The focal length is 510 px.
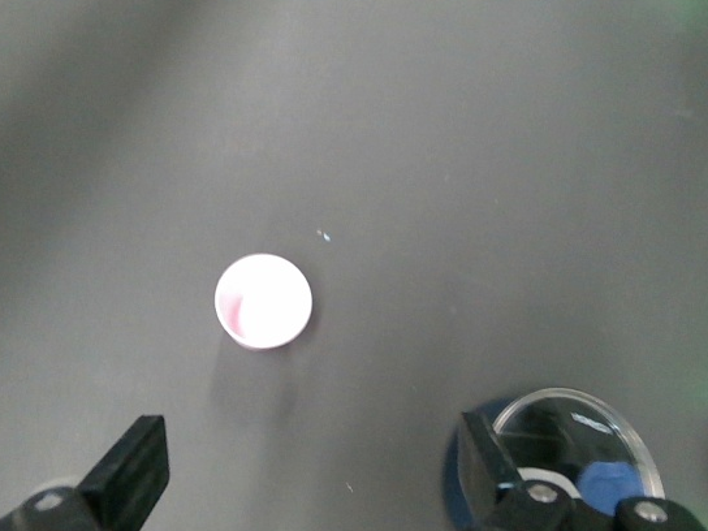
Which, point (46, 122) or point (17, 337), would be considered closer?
point (17, 337)

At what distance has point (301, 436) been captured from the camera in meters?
0.462

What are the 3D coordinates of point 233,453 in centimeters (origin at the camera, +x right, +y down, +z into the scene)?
(-10.6, 16.6, 44.4)

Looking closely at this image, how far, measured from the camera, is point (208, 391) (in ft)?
1.487

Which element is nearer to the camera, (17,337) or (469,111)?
(17,337)

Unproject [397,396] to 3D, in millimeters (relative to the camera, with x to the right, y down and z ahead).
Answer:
(42, 127, 495)

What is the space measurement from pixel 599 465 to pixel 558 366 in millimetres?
173

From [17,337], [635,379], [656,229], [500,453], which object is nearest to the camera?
[500,453]

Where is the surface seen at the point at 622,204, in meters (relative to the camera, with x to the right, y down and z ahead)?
(0.339, -0.077, 0.636)

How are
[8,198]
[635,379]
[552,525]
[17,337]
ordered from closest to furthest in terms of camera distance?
[552,525] < [17,337] < [8,198] < [635,379]

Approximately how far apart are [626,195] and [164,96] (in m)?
0.567

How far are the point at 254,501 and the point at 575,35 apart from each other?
2.345 feet

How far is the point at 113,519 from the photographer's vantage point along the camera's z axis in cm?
11.7

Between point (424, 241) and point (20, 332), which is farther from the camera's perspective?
point (424, 241)

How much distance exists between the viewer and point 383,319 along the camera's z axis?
0.514 m

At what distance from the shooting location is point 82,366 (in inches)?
17.04

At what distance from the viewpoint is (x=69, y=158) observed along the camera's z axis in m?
0.480

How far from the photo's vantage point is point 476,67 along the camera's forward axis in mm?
642

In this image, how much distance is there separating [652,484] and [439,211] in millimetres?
323

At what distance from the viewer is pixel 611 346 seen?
22.52 inches

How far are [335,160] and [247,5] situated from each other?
218 mm

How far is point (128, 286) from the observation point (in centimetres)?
46.1

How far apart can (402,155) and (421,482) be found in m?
0.344
